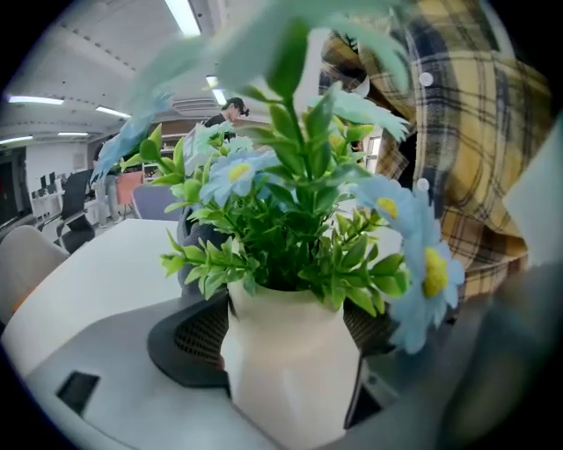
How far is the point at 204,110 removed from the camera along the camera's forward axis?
278.3 centimetres

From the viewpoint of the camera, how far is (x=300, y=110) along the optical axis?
3033 millimetres

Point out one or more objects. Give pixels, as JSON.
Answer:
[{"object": "flower pot", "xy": [286, 360]}]

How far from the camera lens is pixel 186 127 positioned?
2961 mm
